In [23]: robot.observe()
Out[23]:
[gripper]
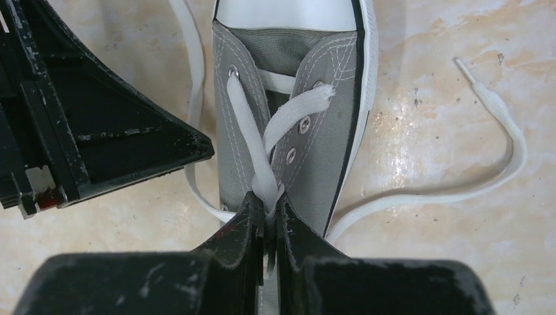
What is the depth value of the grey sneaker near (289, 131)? 12.6 cm.
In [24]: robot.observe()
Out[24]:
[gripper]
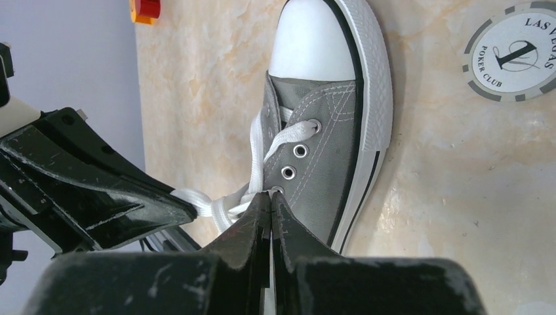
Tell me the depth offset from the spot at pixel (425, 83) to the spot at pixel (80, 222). 4.8 cm.
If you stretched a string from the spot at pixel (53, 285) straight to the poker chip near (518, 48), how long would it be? 16.5 cm.
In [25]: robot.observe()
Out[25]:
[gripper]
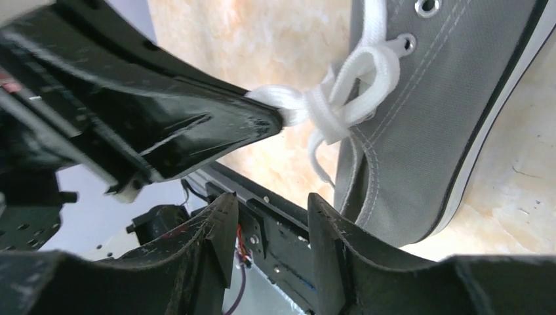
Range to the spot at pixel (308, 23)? 22.8 cm.
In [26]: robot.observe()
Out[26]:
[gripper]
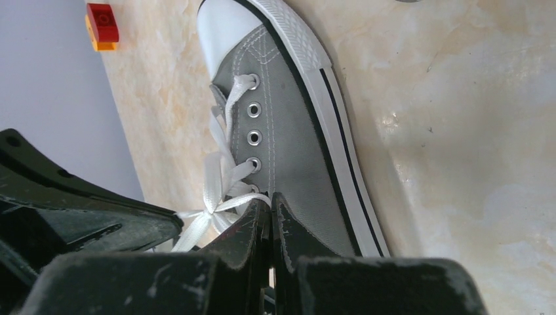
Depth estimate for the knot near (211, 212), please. 16.3 cm.
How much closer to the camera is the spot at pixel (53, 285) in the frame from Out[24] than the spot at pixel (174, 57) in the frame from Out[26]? 31.0 cm.
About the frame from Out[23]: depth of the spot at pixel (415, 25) 17.1 cm.
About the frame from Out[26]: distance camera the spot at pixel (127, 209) 17.8 cm.
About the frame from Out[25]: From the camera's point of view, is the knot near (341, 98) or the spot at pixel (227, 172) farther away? The spot at pixel (227, 172).
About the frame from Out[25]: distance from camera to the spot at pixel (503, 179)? 14.8 cm.
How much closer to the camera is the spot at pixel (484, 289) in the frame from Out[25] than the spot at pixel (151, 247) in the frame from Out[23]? 20.0 cm.
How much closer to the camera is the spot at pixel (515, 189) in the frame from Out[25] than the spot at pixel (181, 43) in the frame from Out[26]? 17.2 cm.
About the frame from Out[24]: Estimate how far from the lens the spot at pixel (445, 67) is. 14.3 cm.
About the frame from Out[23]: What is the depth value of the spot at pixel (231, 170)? 15.2 cm.
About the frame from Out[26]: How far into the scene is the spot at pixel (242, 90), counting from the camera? 17.4 cm.
